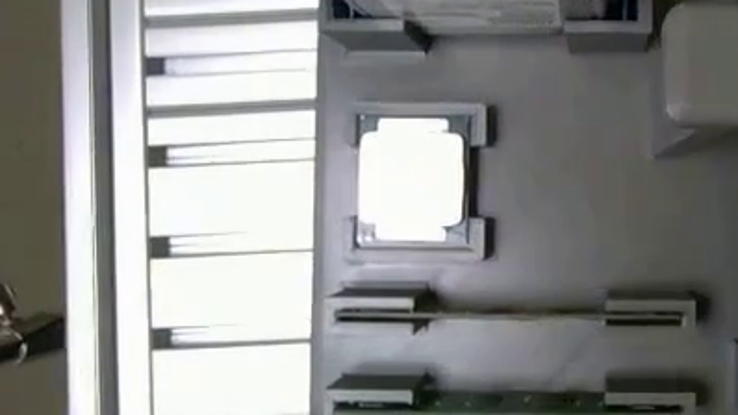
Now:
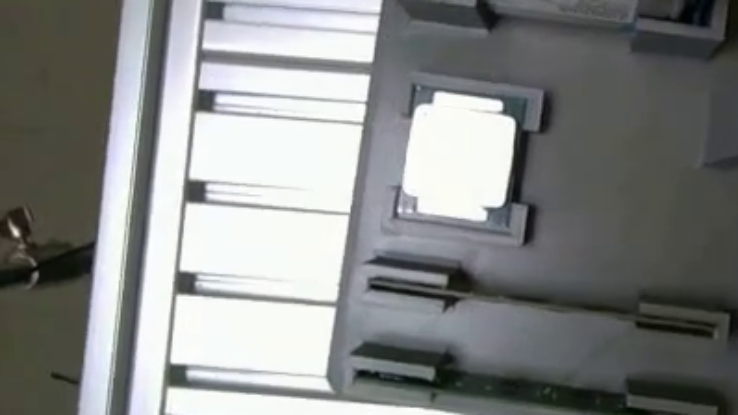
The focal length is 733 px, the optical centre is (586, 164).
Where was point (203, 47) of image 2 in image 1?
[147, 104]
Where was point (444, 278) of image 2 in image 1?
[410, 302]
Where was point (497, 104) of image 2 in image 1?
[442, 123]
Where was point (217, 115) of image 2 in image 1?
[171, 169]
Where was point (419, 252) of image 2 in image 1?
[385, 279]
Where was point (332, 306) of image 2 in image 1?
[307, 343]
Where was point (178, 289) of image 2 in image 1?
[154, 346]
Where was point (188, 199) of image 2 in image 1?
[152, 255]
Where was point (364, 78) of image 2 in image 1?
[309, 114]
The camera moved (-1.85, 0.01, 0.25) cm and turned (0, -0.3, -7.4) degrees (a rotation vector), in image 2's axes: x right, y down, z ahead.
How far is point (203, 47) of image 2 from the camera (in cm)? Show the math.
Same point in image 1: (147, 104)
Lens distortion: small
With the camera's turn undone = (147, 104) rotated by (0, 0.3, 7.4) degrees = (164, 49)
Disparity in x = 164 − 203 = -39 px
Pixels from centre = 164 − 586 = -422 px
Depth = (focal length × move right − pixels from centre × move ahead) ÷ disparity = (733 × (-1.85) − (-422) × 0.25) ÷ (-39) = (-1356.05 − (-105.5)) ÷ (-39) = -1250.55 ÷ (-39) = 32.1 cm
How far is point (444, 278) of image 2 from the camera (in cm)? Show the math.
Same point in image 1: (410, 302)
Lens distortion: small
With the camera's turn undone = (410, 302) rotated by (0, 0.3, 7.4) degrees = (398, 278)
Disparity in x = 398 − 444 = -46 px
Pixels from centre = 398 − 586 = -188 px
Depth = (focal length × move right − pixels from centre × move ahead) ÷ disparity = (733 × (-1.85) − (-188) × 0.25) ÷ (-46) = (-1356.05 − (-47)) ÷ (-46) = -1309.05 ÷ (-46) = 28.5 cm
